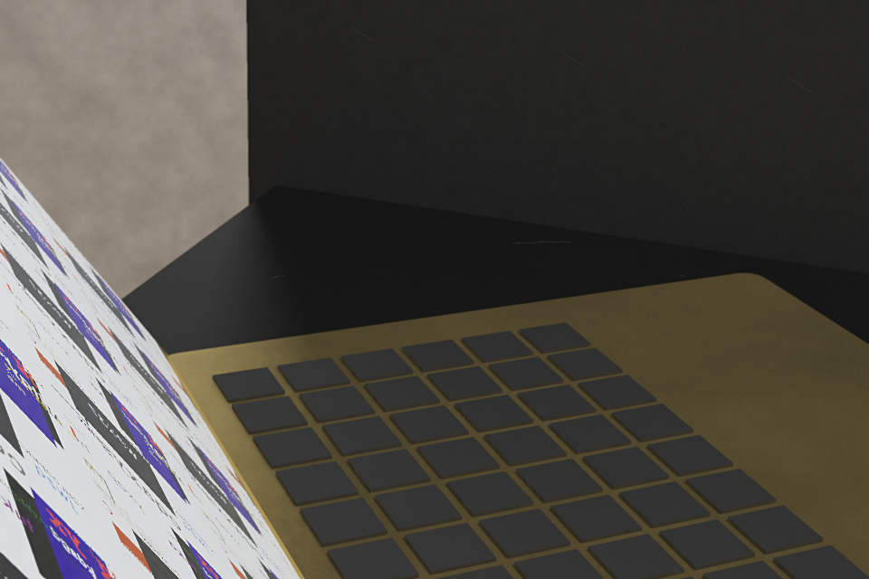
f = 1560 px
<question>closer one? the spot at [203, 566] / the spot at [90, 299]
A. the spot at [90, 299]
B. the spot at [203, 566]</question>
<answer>B</answer>
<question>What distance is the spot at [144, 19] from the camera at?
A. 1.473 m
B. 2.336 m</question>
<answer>B</answer>
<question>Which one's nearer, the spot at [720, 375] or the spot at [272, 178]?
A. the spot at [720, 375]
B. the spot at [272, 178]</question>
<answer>A</answer>
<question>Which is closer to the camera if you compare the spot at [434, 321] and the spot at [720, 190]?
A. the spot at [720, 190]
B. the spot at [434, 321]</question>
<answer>B</answer>
